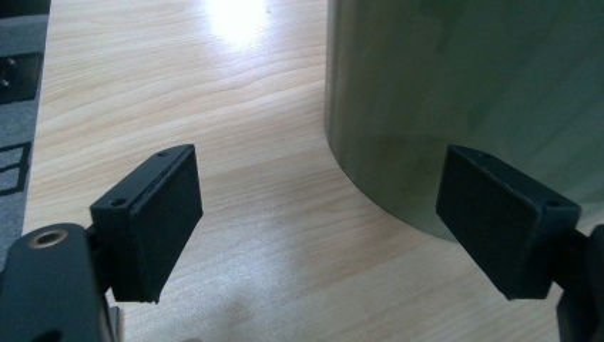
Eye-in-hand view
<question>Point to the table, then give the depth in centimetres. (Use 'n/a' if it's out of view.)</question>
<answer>(237, 19), 27.4 cm</answer>
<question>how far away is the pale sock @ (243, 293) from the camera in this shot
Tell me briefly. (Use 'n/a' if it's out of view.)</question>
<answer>n/a</answer>
